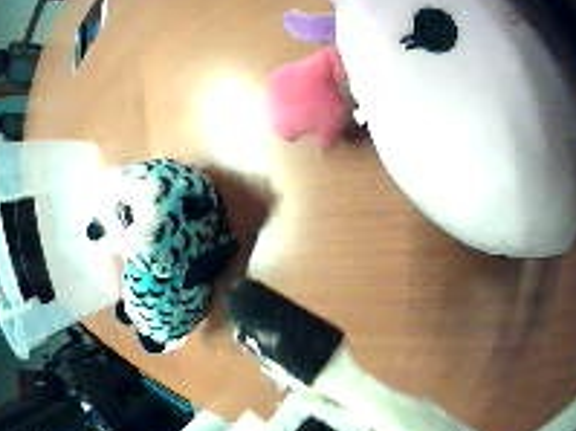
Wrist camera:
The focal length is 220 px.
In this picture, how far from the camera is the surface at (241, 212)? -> 0.147 metres
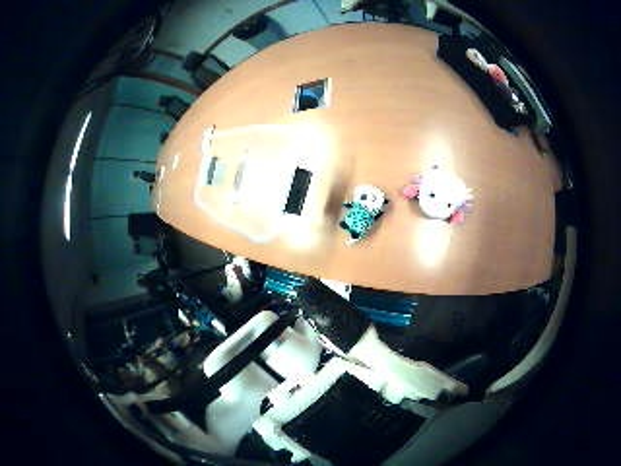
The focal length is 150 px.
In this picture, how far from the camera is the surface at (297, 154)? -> 0.320 metres
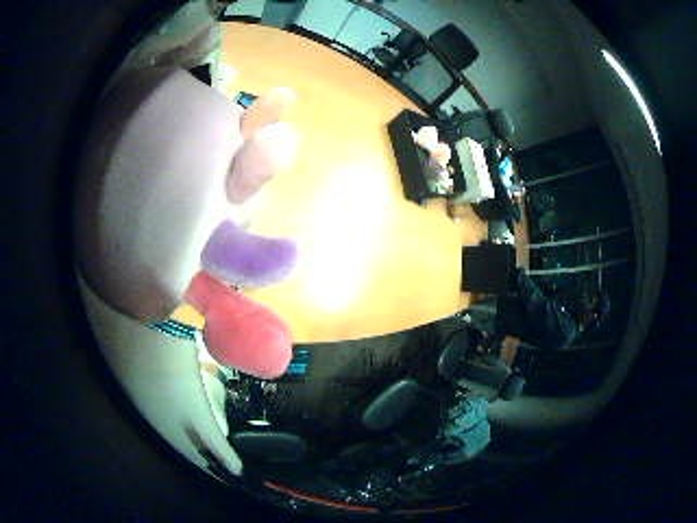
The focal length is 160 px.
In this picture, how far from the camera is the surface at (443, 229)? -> 0.840 metres
